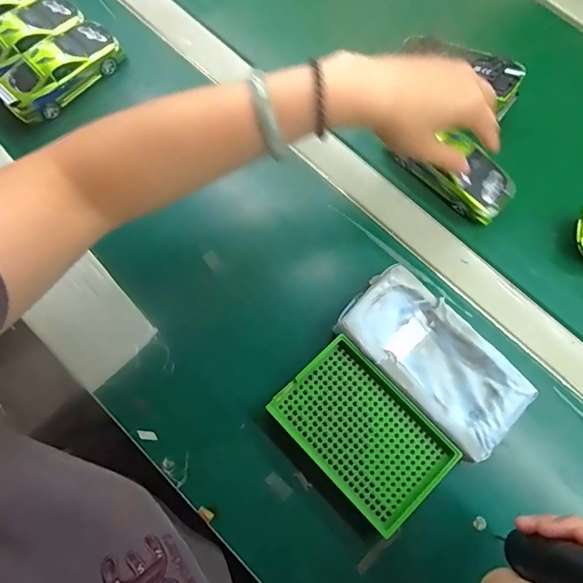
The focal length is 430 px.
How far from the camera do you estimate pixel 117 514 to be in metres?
0.242

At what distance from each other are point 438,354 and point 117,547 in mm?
278

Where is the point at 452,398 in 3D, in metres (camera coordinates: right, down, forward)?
(0.135, 0.089, 0.353)

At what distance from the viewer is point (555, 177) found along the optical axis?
0.668m

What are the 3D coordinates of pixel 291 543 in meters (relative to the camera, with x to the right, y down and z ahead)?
(0.000, 0.208, 0.346)

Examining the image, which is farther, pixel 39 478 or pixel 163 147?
pixel 163 147

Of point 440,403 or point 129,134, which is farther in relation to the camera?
point 440,403

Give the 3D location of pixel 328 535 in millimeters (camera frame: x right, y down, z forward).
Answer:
(31, 201, 345)

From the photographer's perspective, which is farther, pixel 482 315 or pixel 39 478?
pixel 482 315

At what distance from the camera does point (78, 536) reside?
0.734 ft

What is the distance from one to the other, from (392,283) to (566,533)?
208 mm

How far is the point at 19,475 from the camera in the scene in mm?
214

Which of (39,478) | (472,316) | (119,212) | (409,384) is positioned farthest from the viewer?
(472,316)

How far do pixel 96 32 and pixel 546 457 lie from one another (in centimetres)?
59.7

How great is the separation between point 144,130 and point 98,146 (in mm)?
31

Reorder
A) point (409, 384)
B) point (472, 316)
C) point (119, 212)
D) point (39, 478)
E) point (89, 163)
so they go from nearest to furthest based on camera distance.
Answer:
1. point (39, 478)
2. point (89, 163)
3. point (119, 212)
4. point (409, 384)
5. point (472, 316)

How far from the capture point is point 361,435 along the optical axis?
35.4 centimetres

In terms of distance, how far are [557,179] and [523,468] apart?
489mm

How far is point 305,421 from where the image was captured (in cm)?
35.6

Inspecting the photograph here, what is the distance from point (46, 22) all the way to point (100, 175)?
287 millimetres

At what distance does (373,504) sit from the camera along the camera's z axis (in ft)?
1.114

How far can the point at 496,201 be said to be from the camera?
40.8 cm

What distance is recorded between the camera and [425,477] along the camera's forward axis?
1.127 ft
